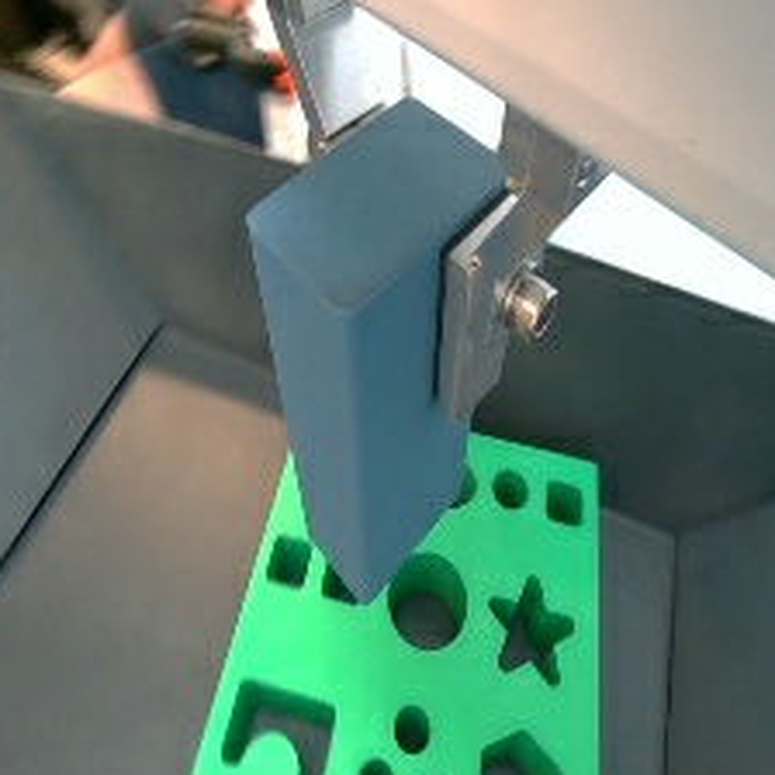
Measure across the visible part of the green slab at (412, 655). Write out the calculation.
True size ≈ 23.2 cm
Edges: (230, 655), (596, 655)
Size in the image = 596 - 230 = 366 px
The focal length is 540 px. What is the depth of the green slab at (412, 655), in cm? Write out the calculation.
Depth = focal length × true size / size in the image = 540 × 23.2 / 366 = 34.2 cm
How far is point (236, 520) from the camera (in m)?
0.438
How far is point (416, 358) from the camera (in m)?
0.130
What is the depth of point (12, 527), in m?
0.422
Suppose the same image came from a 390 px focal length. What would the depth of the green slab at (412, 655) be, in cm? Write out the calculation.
Depth = focal length × true size / size in the image = 390 × 23.2 / 366 = 24.7 cm
